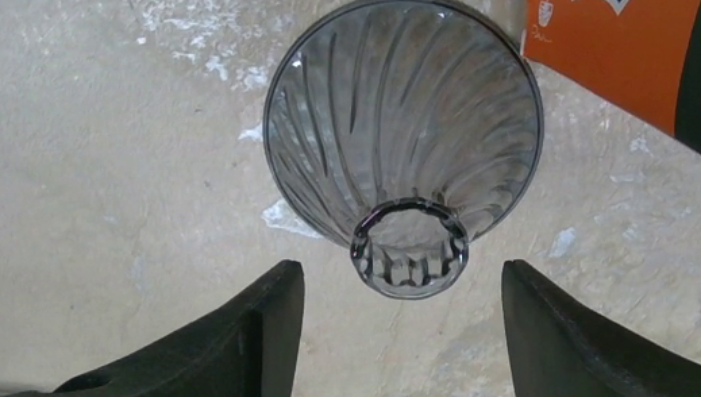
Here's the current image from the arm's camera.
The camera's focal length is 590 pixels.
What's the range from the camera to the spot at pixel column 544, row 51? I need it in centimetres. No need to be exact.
19 centimetres
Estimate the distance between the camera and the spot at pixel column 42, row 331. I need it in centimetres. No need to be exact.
28 centimetres
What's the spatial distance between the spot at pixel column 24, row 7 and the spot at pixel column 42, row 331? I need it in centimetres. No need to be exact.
15 centimetres
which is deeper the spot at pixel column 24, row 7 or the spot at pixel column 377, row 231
the spot at pixel column 24, row 7
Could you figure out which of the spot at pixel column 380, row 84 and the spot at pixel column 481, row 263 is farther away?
the spot at pixel column 481, row 263
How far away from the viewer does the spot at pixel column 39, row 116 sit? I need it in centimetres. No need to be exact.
24 centimetres
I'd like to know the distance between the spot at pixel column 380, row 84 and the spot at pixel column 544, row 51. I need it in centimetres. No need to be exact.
6 centimetres
